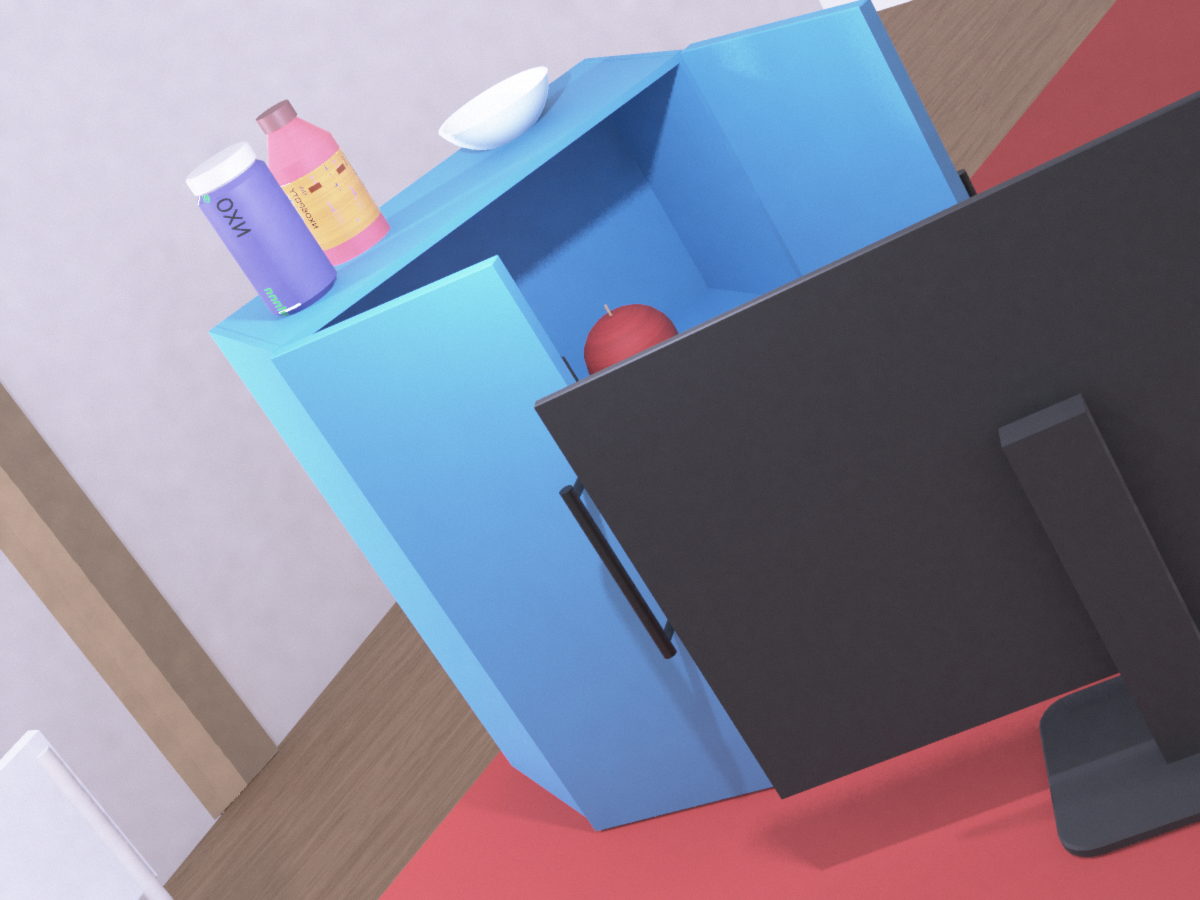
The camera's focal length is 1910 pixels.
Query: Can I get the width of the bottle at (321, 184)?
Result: about 0.05 metres
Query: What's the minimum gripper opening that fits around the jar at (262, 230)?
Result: about 0.06 metres
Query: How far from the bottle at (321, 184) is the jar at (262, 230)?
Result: about 0.08 metres
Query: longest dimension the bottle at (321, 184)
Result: about 0.13 metres
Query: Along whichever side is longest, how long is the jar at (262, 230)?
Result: about 0.13 metres
